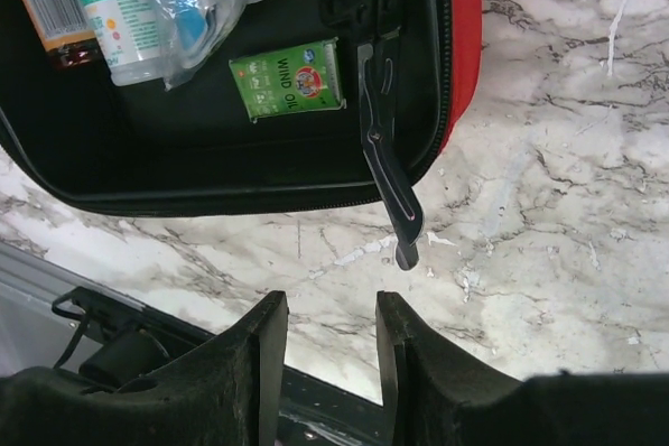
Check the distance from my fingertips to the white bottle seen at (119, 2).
18.7 centimetres
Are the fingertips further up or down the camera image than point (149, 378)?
up
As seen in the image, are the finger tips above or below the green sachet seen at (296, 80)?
below
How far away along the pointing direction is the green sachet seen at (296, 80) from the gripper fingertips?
12.5 centimetres
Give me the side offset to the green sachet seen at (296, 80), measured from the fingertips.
left: 1.9 centimetres
